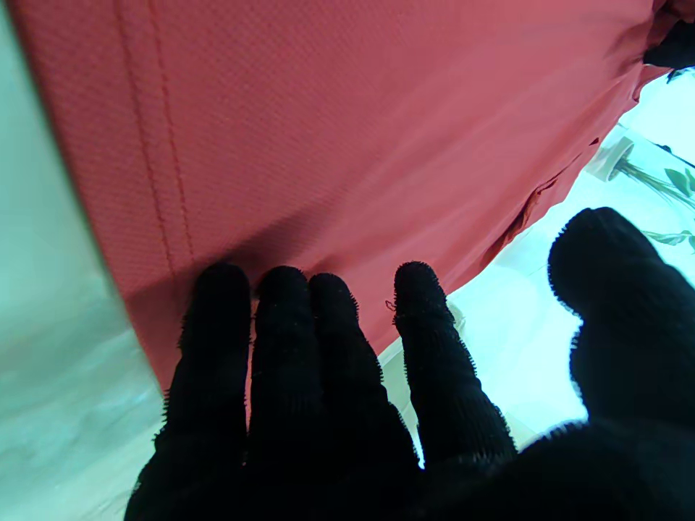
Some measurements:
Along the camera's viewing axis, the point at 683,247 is 0.735 m out.
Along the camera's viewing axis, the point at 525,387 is 0.491 m out.
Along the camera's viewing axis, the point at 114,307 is 0.111 m out.
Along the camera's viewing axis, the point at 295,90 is 0.102 m out.
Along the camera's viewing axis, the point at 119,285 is 0.107 m out.
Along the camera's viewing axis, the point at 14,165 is 0.073 m out.
